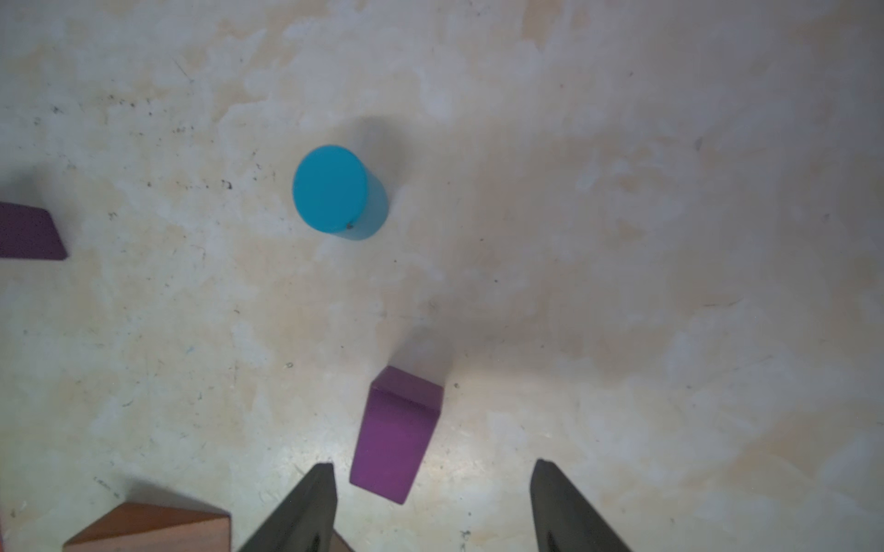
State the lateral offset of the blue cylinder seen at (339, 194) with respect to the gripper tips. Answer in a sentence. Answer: Laterally, the blue cylinder seen at (339, 194) lies away from the gripper tips by 0.034 meters left.
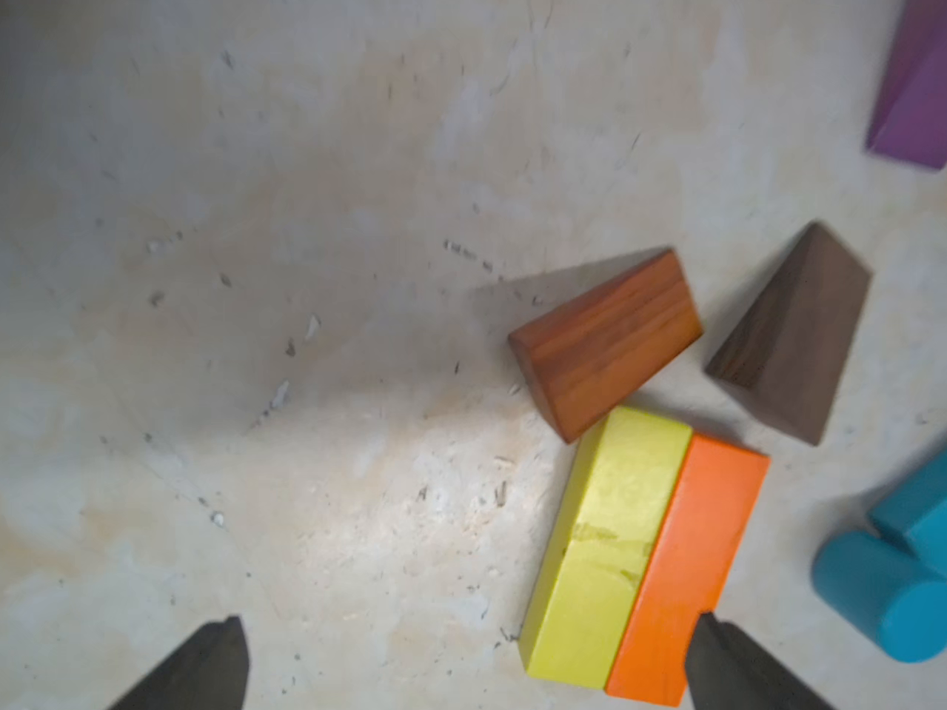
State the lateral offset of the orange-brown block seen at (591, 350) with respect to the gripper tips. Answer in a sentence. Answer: Laterally, the orange-brown block seen at (591, 350) lies away from the gripper tips by 0.039 meters right.
